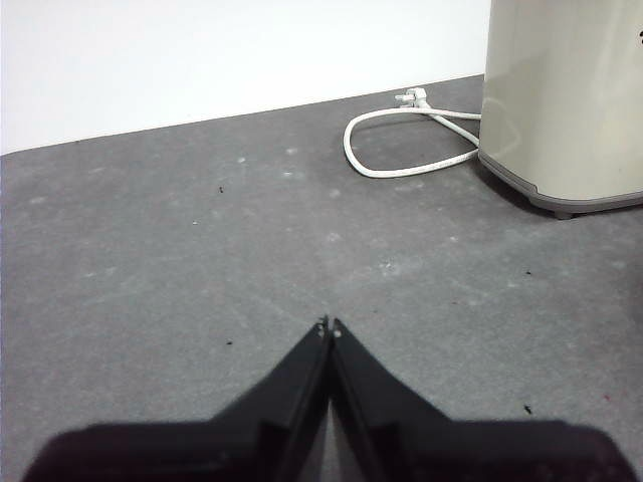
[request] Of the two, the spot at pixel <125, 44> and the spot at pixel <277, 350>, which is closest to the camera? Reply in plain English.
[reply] The nearer one is the spot at pixel <277, 350>.
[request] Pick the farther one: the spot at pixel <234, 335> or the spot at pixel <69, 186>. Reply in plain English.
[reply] The spot at pixel <69, 186> sits farther back.
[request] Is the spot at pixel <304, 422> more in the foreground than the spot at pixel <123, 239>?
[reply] yes
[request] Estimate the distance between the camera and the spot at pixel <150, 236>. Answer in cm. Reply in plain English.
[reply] Around 43.8cm.
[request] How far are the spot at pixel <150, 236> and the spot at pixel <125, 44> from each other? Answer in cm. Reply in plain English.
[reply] Around 37.4cm, point to point.
